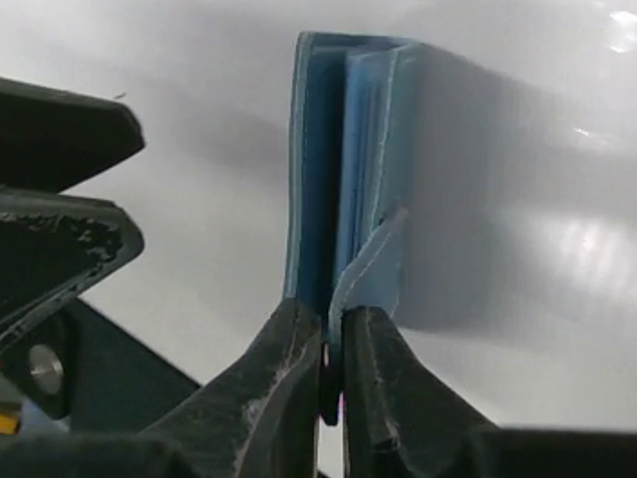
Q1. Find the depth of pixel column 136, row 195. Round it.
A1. roughly 32cm

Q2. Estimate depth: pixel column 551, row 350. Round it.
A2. roughly 22cm

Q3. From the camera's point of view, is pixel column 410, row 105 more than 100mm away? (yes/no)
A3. yes

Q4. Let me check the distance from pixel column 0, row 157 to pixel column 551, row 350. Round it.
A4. roughly 17cm

